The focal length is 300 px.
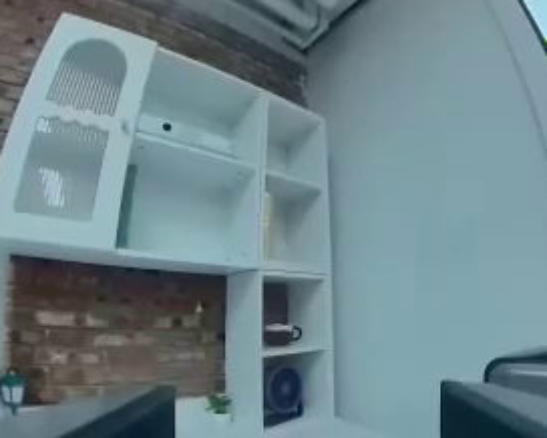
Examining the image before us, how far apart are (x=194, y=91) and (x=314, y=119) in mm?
503

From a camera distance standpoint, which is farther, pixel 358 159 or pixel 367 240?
pixel 358 159

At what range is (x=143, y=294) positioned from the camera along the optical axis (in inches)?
41.24

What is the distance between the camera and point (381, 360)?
1.006 m

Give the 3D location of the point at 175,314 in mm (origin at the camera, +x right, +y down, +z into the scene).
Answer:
(-367, 349, 1090)

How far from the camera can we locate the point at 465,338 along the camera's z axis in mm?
785

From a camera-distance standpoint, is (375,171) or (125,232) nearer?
(125,232)

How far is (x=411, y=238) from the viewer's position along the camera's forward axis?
1027mm

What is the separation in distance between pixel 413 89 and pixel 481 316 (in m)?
0.940

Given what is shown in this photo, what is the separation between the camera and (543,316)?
61.9 centimetres

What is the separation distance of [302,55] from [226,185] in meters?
1.230

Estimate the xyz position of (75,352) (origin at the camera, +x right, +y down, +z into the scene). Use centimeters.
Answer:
(-65.9, 42.2, 87.4)

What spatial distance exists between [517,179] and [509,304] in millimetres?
386

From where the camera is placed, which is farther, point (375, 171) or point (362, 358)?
point (375, 171)

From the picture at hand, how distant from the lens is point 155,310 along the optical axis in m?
1.056

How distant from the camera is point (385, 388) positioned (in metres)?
0.961

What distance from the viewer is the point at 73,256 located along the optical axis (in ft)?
2.632
